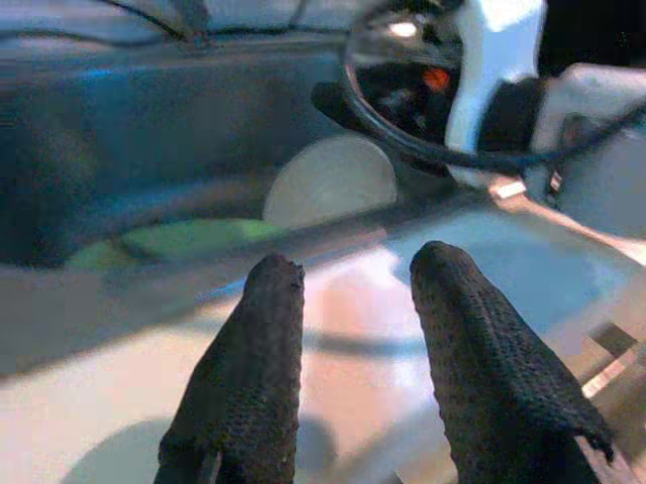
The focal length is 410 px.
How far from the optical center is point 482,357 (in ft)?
0.21

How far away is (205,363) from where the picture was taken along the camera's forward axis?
0.07m

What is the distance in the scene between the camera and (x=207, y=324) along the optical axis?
136mm

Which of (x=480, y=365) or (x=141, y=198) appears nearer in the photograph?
(x=480, y=365)

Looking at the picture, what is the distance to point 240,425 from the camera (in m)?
0.06

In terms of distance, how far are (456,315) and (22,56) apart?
0.49 metres

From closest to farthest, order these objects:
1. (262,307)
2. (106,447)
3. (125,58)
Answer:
(262,307), (106,447), (125,58)

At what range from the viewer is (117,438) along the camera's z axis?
107mm

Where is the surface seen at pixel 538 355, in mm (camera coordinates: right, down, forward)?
(32, 17, 62)

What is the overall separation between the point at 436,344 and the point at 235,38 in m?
0.54

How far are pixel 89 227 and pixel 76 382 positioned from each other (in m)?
0.36

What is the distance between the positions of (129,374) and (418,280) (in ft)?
0.29

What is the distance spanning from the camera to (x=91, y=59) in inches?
16.31

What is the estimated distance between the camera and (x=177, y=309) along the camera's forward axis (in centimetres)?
14.0

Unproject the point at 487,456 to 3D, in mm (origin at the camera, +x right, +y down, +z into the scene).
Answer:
(24, 31, 60)

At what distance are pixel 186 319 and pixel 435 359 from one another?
0.09m

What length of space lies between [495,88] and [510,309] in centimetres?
11.8

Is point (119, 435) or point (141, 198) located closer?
point (119, 435)

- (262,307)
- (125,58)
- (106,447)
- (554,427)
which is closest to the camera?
(554,427)

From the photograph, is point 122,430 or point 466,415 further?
point 122,430

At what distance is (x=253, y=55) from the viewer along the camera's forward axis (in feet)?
1.57

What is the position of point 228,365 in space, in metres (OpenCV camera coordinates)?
(-0.015, 0.019, 0.064)

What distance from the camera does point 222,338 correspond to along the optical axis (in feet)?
0.23
